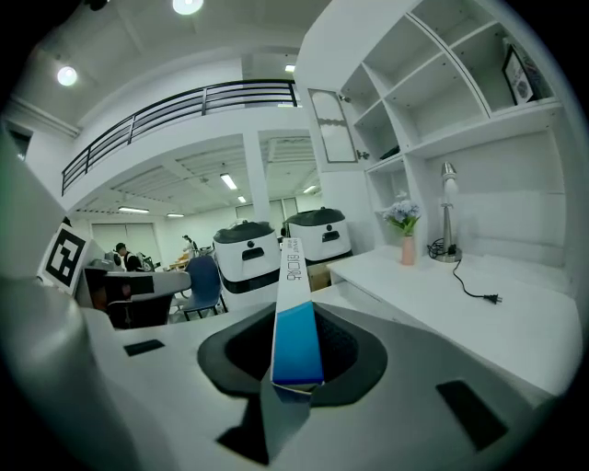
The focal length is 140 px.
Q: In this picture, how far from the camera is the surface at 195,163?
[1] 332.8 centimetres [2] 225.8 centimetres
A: 2
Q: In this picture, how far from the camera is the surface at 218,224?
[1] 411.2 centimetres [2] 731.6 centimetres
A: 1
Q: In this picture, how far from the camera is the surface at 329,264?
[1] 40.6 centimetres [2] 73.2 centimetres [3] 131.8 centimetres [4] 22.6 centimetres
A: 2
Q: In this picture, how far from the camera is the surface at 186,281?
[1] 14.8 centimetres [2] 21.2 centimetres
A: 1
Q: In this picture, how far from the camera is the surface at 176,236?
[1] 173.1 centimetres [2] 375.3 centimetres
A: 2
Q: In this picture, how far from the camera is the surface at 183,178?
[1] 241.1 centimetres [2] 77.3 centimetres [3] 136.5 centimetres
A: 1
